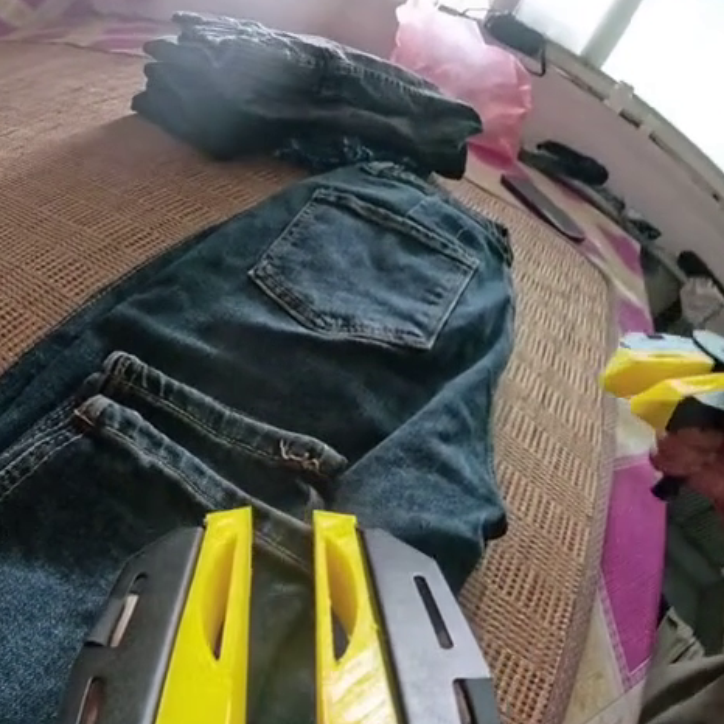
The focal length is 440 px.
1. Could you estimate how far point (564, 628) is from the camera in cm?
It's about 31.5 centimeters away.
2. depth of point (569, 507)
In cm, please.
The depth is 41.5 centimeters.
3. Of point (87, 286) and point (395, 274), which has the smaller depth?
Going with point (87, 286).
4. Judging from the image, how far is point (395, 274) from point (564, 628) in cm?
Best guess: 36.8 centimeters.
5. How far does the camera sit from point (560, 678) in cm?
28.0 centimeters.
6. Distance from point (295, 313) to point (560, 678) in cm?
Around 37.5 centimeters.
